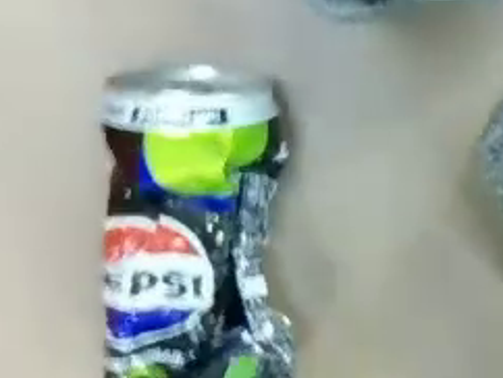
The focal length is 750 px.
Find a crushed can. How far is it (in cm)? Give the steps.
Location: (186, 246)
Endpoints: (102, 248), (264, 246)
Span in the image = √((264 - 102)² + (248 - 246)²) = 162 px
Real span ≈ 5.3 cm
Distance = focal length · real span / span in the image = 750 · 5.3 / 162 = 24.5 cm
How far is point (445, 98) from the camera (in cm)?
25.8
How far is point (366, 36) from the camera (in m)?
0.254
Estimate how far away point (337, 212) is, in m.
0.268
